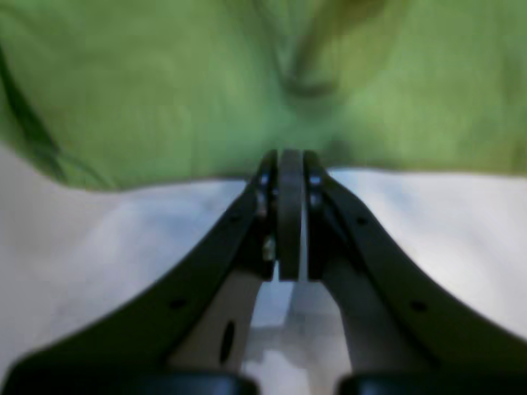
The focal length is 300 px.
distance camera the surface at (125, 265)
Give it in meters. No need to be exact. 0.21 meters
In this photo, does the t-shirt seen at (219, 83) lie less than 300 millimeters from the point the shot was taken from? yes
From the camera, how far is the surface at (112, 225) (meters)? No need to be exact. 0.22 meters
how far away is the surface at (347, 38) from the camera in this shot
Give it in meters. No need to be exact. 0.16 meters
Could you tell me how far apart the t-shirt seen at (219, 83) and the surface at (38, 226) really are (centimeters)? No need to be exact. 17 centimeters
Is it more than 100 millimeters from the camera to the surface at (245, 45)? yes
